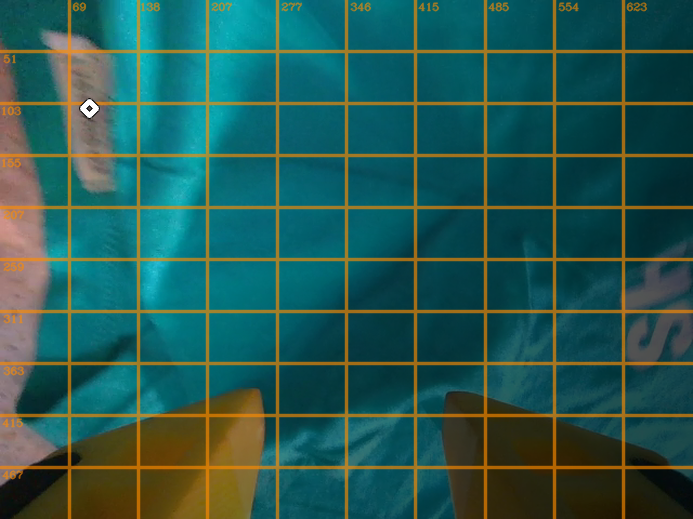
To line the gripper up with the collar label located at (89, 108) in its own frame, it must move six centimetres up.
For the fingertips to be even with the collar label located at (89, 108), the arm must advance six centimetres.
